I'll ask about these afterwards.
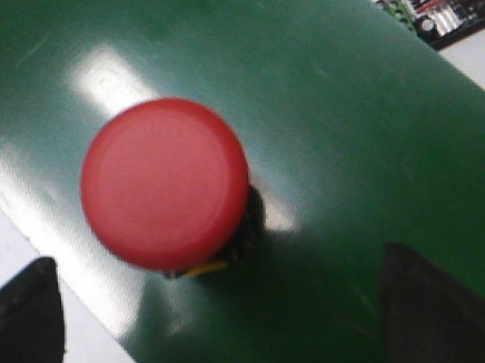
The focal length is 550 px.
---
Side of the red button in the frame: left.
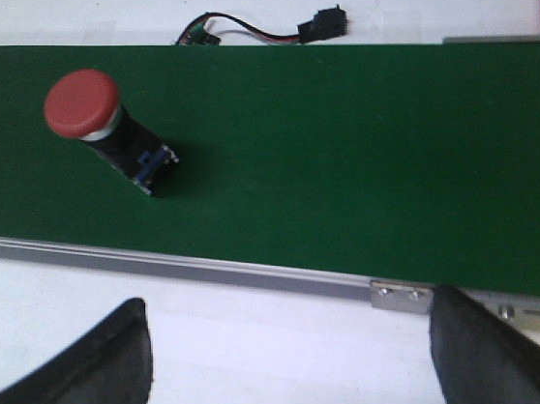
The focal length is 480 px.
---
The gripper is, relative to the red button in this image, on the right.
